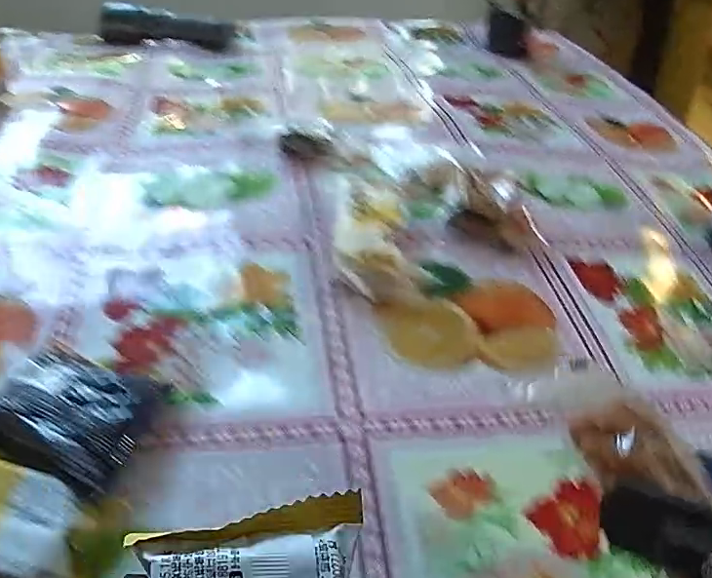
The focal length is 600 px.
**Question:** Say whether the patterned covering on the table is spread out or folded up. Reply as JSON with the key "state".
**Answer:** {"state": "spread out"}

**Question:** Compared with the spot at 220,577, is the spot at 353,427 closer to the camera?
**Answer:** No

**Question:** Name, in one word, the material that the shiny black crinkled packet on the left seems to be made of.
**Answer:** Plastic

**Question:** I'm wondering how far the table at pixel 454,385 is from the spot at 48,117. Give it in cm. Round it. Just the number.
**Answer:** 33

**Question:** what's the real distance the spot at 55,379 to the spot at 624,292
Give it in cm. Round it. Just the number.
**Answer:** 27

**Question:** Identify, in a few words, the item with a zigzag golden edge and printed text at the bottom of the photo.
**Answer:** A packaged snack wrapper

